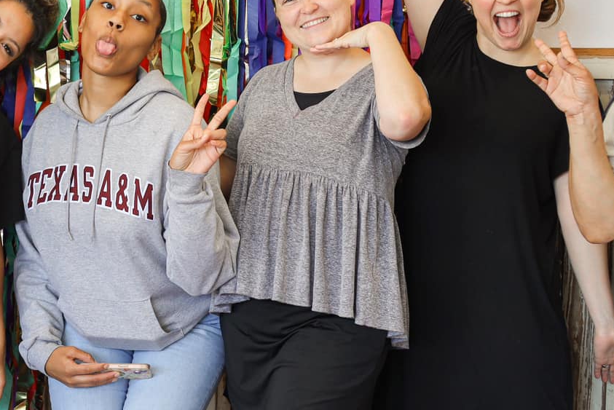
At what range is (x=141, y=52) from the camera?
8.24 ft

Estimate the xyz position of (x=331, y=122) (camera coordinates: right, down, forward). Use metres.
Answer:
(0.04, -0.15, 2.32)

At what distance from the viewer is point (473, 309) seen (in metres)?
2.48

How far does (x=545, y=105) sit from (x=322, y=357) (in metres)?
0.67

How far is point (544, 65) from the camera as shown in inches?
95.7

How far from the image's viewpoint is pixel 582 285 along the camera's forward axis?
2.63 metres

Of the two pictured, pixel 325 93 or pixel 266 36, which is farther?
pixel 266 36

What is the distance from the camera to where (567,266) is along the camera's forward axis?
2744mm

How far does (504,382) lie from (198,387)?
60 centimetres

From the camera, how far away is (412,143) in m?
2.29

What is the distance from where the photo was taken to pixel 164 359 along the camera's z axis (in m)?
2.41

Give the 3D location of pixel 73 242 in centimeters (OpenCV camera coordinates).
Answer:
(-46, 8, 242)

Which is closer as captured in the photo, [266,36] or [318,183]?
[318,183]

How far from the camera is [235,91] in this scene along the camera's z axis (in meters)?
2.83

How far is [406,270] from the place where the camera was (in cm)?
252

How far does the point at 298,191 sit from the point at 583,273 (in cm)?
66

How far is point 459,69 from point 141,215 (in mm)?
699

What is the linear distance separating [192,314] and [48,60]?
729mm

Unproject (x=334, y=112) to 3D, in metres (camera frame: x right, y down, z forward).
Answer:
(0.05, -0.17, 2.32)

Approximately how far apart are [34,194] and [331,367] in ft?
2.36
